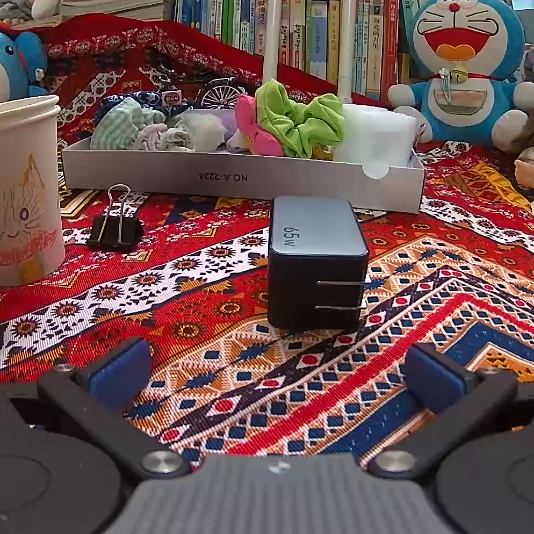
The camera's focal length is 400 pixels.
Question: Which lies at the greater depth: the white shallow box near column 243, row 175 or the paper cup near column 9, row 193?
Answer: the white shallow box

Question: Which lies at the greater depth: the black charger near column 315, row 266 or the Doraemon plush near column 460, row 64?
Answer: the Doraemon plush

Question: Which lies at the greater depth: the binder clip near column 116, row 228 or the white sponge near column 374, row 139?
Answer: the white sponge

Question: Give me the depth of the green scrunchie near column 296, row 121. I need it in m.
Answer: 0.328 m

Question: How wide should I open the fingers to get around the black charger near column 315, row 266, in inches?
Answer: 1.6 in

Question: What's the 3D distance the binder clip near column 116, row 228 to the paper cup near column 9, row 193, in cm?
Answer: 7.6 cm

